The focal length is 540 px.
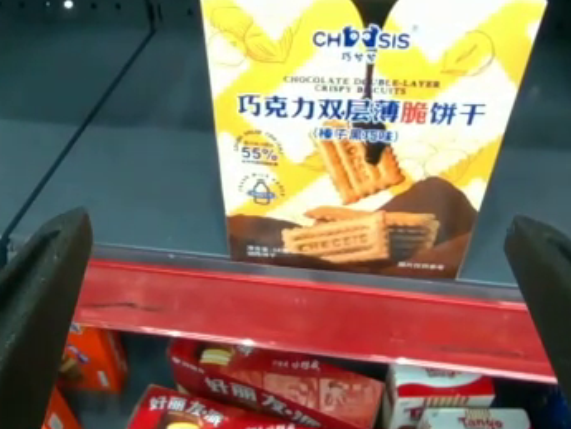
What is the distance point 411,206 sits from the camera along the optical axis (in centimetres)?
23.3

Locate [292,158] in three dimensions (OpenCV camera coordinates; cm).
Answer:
(0.2, -2.3, 22.2)

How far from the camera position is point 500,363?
0.27 metres

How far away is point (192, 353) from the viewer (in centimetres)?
57.4

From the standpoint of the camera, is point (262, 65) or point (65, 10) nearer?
point (262, 65)

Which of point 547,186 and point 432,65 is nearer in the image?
point 432,65

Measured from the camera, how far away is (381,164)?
0.22 m

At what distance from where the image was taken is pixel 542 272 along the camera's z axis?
108 millimetres

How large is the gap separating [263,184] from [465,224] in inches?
3.51

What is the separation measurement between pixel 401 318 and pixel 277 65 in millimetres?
137

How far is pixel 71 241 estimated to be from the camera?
10.8 centimetres

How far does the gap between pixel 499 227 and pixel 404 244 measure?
0.08 meters

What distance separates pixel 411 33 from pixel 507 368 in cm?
17.2

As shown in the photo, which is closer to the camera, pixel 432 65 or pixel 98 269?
pixel 432 65

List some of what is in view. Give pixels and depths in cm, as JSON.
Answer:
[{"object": "yellow biscuit box", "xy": [374, 113], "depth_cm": 20.5}]

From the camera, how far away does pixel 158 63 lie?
1.447ft

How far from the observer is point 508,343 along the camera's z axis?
262mm

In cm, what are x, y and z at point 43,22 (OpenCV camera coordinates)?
(-22.3, -17.7, 50.0)
